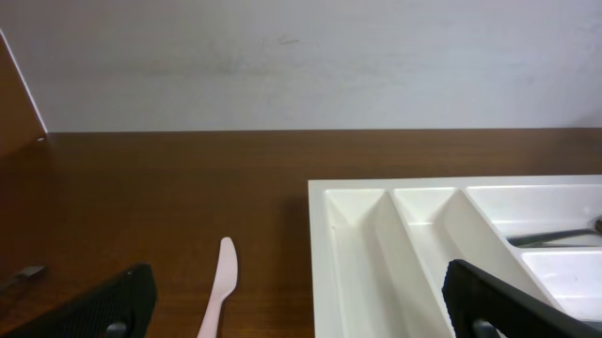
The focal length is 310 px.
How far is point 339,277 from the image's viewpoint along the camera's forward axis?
307mm

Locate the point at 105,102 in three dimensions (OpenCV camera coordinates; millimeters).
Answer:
(-384, -131, 592)

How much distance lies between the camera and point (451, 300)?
0.300 ft

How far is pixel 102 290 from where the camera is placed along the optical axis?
0.07 m

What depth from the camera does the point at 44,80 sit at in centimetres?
57.4

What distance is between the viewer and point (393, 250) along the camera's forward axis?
30.9 centimetres

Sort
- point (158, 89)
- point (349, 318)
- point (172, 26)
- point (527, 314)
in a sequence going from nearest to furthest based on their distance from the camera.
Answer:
1. point (527, 314)
2. point (349, 318)
3. point (172, 26)
4. point (158, 89)

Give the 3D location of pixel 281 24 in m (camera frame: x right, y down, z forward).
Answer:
(-0.036, -0.251, 0.526)

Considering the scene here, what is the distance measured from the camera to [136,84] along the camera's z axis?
0.57m

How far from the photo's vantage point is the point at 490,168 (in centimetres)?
47.7

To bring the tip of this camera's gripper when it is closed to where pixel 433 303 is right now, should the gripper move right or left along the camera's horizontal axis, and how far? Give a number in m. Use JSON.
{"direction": "right", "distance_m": 0.100}

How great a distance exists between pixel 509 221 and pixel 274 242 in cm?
28.4

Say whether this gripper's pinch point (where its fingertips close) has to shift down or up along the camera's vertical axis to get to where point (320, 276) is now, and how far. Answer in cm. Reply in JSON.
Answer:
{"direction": "down", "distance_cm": 4.9}

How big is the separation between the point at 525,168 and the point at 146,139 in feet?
2.19

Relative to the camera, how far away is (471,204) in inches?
12.92

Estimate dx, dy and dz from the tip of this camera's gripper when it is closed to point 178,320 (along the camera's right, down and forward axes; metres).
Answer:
(-0.106, 0.097, 0.167)

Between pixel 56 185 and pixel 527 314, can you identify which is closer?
pixel 527 314

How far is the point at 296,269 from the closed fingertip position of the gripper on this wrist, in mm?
225

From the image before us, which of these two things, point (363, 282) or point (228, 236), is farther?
point (228, 236)

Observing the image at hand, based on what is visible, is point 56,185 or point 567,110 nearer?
point 56,185

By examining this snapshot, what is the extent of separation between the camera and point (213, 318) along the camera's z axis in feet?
0.86

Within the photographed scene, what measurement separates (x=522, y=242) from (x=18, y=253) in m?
0.56

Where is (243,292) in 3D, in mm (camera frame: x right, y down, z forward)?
(-56, 115, 286)

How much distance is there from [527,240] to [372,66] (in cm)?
36.8

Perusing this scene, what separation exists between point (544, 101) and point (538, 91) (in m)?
0.03

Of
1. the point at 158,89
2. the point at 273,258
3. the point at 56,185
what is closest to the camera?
the point at 273,258

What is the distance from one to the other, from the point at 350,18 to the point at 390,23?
71mm
